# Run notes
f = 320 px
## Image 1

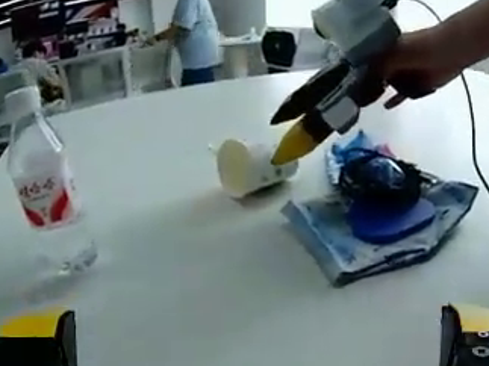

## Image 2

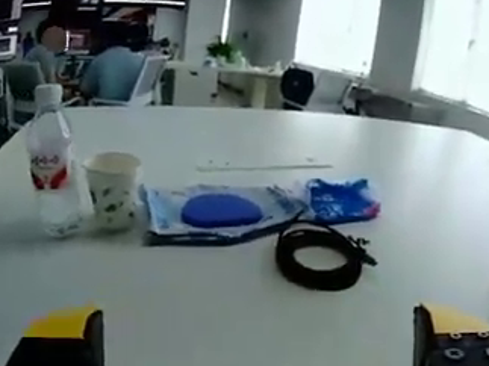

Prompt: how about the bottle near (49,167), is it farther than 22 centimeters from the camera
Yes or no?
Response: yes

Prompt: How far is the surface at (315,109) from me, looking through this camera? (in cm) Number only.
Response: 268.7

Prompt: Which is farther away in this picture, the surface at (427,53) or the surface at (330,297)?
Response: surface at (427,53)

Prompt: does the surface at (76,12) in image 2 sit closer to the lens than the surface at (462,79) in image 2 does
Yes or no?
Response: no

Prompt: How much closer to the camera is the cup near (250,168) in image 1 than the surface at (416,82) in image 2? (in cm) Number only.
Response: 233.0

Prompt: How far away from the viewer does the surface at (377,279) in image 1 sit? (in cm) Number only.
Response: 25.4

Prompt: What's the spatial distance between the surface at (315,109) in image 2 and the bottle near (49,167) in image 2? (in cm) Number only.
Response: 259.8

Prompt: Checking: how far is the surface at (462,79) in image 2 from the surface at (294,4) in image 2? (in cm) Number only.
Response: 316.0

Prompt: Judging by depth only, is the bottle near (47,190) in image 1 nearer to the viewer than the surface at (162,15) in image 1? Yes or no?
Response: yes

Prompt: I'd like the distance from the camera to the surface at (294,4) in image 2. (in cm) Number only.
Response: 446.3

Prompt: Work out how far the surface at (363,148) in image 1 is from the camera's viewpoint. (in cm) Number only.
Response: 39.8

